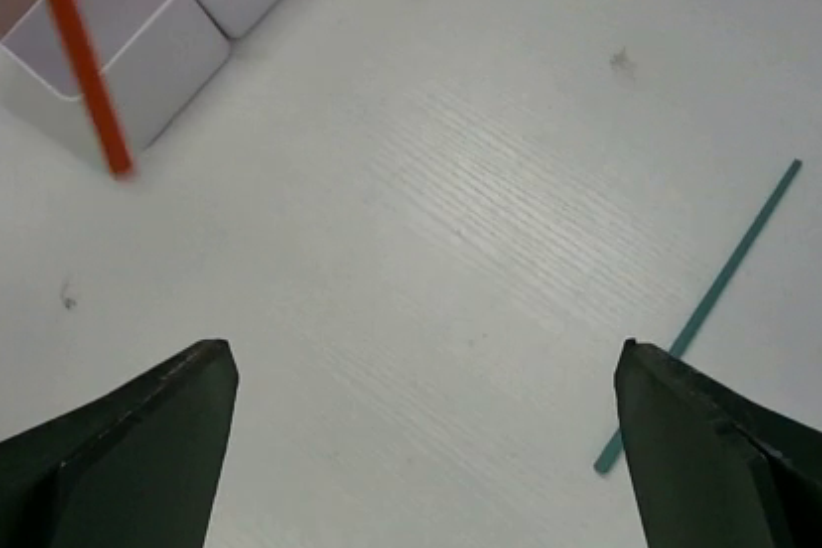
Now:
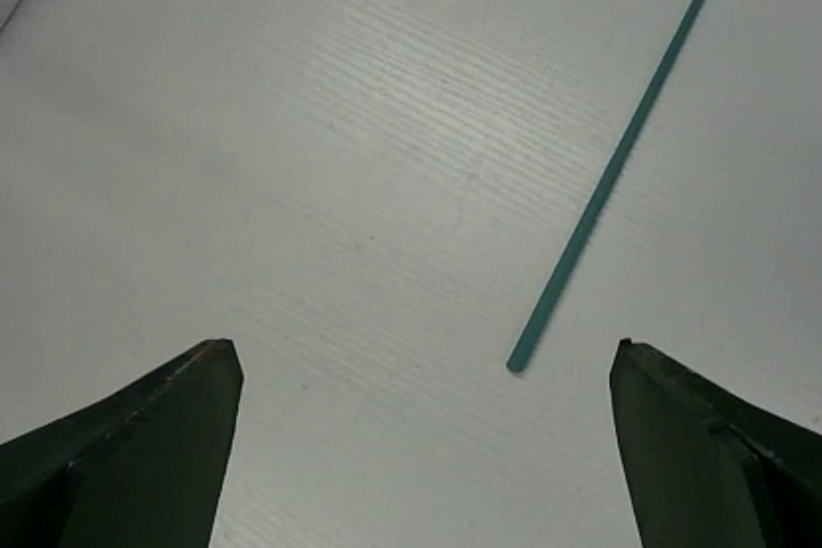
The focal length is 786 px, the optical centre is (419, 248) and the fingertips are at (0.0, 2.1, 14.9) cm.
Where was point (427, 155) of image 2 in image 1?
[542, 271]
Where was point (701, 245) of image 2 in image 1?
[779, 382]
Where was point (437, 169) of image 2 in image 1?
[549, 284]
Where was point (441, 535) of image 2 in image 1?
out of view
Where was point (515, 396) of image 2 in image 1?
[598, 494]
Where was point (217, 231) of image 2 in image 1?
[346, 310]
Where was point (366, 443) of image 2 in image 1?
[458, 518]
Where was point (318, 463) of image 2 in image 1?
[413, 530]
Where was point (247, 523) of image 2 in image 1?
out of view
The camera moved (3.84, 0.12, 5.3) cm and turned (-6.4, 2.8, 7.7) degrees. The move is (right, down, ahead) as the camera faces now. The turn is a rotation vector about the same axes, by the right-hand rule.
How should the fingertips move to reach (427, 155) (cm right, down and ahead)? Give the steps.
Same point in image 1: (542, 271)
Lens distortion: small
Without the rotation = (542, 271) rotated by (6.4, -2.8, -7.7) degrees = (499, 169)
Disparity in x = 499 - 427 = 72 px
Pixels from centre = 499 - 419 = 80 px
Depth = (focal length * move right - pixels from centre * move ahead) / disparity = (786 * 3.84 - 80 * 5.3) / 72 = (3018.24 - 424) / 72 = 2594.24 / 72 = 36.0 cm
Right of the camera = (x - centre x) * depth / focal length = (427 - 419) * 36.0 / 786 = 0.4 cm
Down from the camera = (y - centre y) * depth / focal length = (155 - 248) * 36.0 / 786 = -4.3 cm
From the fingertips = (right, down, depth) - fingertips = (0.4, -4.3, 36.0) - (0.0, 2.1, 14.9) = (0.4, -6.4, 21.1) cm
Between the fingers? no
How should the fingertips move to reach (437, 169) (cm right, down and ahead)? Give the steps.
Same point in image 1: (549, 284)
Lens distortion: small
Without the rotation = (549, 284) rotated by (6.4, -2.8, -7.7) degrees = (508, 181)
Disparity in x = 508 - 437 = 71 px
Pixels from centre = 508 - 419 = 89 px
Depth = (focal length * move right - pixels from centre * move ahead) / disparity = (786 * 3.84 - 89 * 5.3) / 71 = (3018.24 - 471.7) / 71 = 2546.54 / 71 = 35.9 cm
Right of the camera = (x - centre x) * depth / focal length = (437 - 419) * 35.9 / 786 = 0.8 cm
Down from the camera = (y - centre y) * depth / focal length = (169 - 248) * 35.9 / 786 = -3.6 cm
From the fingertips = (right, down, depth) - fingertips = (0.8, -3.6, 35.9) - (0.0, 2.1, 14.9) = (0.8, -5.7, 21.0) cm
Between the fingers? no
